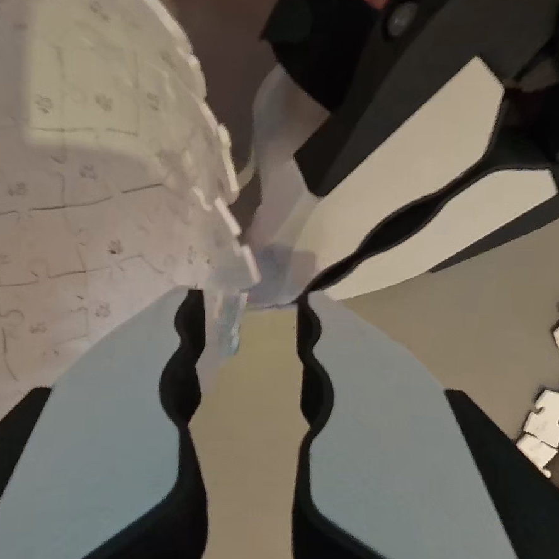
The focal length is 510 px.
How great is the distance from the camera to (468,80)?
10.5 cm

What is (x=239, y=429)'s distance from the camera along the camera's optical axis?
0.222 m

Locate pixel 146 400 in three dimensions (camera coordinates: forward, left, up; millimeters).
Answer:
(86, 24, -22)

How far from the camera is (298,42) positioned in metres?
0.117

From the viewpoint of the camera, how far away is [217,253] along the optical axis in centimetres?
14.1

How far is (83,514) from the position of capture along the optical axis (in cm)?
6.5

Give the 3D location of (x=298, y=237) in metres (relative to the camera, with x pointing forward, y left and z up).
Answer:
(0.128, -0.004, 0.010)

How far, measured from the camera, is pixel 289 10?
0.121 metres

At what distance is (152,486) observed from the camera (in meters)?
0.070

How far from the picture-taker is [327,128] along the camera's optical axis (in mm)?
114

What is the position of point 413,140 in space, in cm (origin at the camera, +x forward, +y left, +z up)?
(11.3, -2.8, 2.8)

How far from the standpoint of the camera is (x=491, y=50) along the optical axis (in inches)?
3.97
